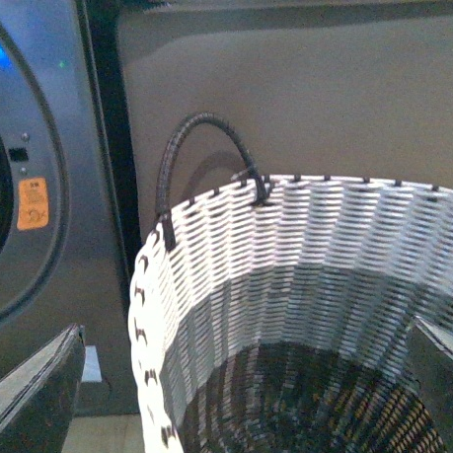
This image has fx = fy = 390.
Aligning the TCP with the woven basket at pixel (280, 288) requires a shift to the right.
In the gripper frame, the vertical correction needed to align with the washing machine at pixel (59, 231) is 11.2 cm down.
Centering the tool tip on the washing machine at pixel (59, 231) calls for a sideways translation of 14.8 cm to the left.
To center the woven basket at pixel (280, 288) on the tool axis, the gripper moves 6.8 cm to the right and 16.6 cm down.
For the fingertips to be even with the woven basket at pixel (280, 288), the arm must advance 23.9 cm.
